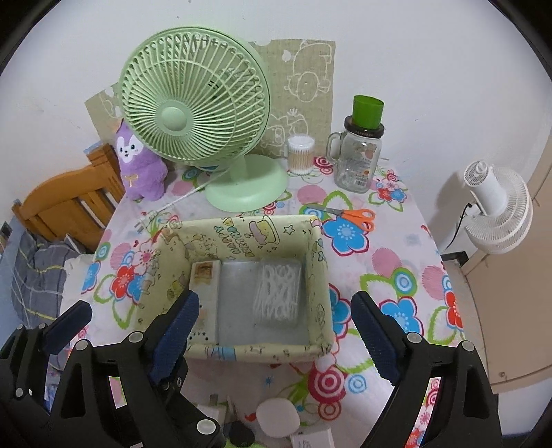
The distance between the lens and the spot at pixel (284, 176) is 42.0 cm.
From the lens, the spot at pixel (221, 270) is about 29.8 cm away.
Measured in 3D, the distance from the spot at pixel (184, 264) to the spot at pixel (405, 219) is 39.2 cm.
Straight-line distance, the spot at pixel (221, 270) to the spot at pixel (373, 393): 27.2 cm.
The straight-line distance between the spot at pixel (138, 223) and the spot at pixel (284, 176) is 32.9 cm.
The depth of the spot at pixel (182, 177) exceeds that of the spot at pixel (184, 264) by 19.2 cm.
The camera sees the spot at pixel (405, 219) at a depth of 34.9 cm.
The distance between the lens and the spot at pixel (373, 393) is 19.0 cm.
